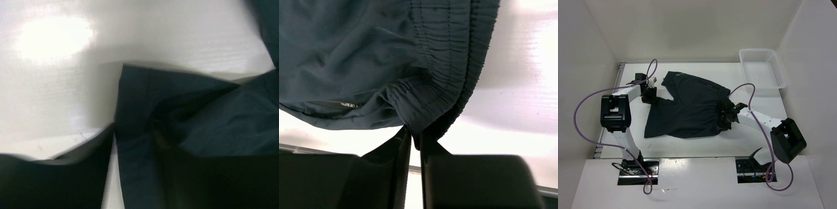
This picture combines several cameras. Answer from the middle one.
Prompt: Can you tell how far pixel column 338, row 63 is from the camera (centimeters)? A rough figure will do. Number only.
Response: 17

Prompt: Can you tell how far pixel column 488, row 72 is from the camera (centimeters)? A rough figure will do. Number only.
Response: 14

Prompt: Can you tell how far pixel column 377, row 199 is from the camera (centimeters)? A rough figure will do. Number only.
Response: 6

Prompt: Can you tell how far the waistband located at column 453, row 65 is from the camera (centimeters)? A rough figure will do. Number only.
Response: 13

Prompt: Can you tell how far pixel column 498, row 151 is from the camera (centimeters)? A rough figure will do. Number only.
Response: 19

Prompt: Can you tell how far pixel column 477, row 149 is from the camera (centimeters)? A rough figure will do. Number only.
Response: 20

